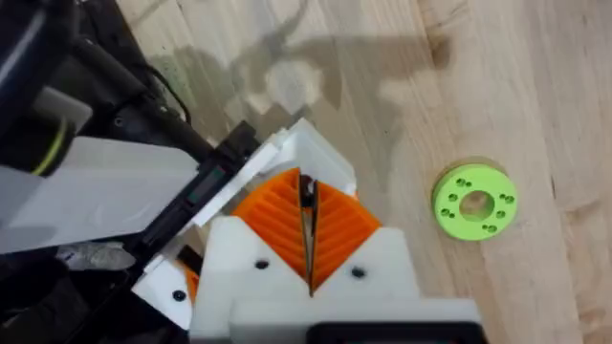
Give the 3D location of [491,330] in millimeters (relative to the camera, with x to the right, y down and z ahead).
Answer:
(238, 214, 456)

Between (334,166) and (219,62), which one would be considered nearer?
(334,166)

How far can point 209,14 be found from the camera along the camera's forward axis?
1.177 ft

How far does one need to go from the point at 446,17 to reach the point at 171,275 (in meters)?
0.338

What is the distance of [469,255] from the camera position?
425mm

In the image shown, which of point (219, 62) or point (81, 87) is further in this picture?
point (219, 62)

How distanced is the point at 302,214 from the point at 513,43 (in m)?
0.313

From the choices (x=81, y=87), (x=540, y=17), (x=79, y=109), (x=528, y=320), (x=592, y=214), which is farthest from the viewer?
(x=528, y=320)

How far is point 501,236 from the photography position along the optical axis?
1.361 feet

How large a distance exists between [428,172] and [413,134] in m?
0.049

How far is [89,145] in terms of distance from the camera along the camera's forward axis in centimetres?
13.8

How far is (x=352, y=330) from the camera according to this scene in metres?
0.093

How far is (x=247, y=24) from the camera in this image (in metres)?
0.359

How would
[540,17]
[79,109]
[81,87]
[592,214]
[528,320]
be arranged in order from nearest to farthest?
[79,109] → [81,87] → [540,17] → [592,214] → [528,320]

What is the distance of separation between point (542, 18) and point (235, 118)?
328 millimetres

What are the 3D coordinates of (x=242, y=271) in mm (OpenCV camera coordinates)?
(-25, 38, 127)

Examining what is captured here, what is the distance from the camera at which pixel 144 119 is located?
19.7 cm

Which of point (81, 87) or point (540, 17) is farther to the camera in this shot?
point (540, 17)

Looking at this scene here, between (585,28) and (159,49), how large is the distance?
0.433 meters

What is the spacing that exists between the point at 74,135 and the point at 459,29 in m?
0.354

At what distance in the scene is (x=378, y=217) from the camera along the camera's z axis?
1.369 ft

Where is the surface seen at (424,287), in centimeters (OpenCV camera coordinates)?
(14.4, 15.2, 44.3)

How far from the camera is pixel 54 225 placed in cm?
14.4
